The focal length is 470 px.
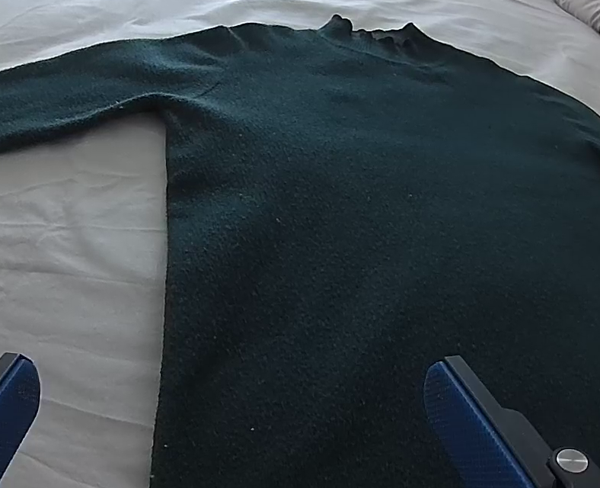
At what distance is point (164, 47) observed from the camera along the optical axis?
1.671 ft

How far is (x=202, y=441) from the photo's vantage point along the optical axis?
0.246 meters

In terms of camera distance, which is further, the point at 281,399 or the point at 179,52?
the point at 179,52

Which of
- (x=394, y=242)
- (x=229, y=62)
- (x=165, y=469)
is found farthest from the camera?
(x=229, y=62)

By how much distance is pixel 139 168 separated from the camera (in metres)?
0.376

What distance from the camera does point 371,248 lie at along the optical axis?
0.354 m

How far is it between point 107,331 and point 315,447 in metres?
0.150

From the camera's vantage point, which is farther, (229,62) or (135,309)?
(229,62)

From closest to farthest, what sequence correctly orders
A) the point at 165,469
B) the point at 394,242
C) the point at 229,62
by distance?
1. the point at 165,469
2. the point at 394,242
3. the point at 229,62

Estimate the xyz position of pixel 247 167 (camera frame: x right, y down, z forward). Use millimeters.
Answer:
(-43, -64, 388)

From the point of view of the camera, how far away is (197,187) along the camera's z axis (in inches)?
14.35

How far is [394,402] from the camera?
27.8 centimetres

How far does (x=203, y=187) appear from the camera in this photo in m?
0.365

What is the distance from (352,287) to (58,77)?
37.5cm

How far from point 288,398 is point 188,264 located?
11.6 centimetres

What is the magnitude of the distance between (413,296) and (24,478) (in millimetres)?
281

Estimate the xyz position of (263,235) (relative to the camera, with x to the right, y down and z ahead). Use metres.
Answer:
(-0.027, -0.006, 0.345)

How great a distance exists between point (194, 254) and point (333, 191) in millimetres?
131

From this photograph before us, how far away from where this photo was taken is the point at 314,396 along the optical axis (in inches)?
10.82

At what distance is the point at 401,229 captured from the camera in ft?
1.221

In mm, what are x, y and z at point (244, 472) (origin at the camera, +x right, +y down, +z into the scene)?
(-27, 126, 238)

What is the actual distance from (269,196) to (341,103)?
0.185m

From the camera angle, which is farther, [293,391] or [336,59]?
[336,59]
